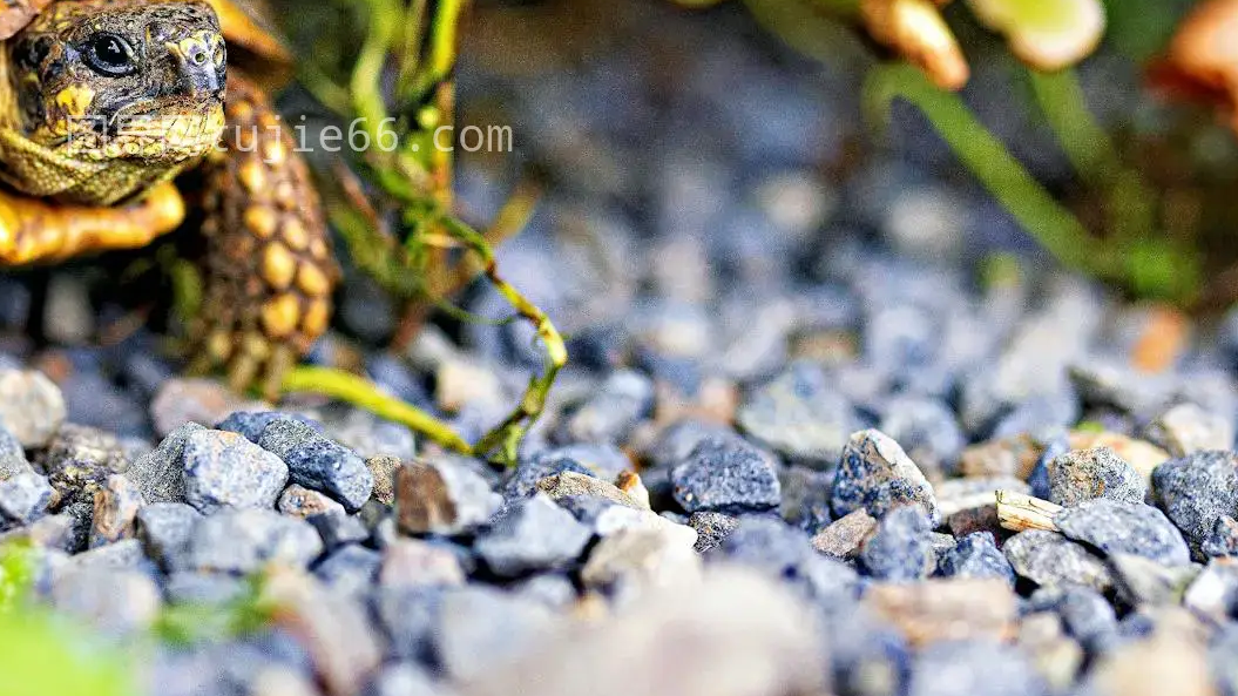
depth at the gray pebble at [1124, 531]: 26 centimeters
depth at the surface at [1210, 519]: 27 centimeters
depth at the surface at [918, 12]: 32 centimeters
depth at the surface at [255, 316]: 32 centimeters
depth at the surface at [698, 626]: 22 centimeters
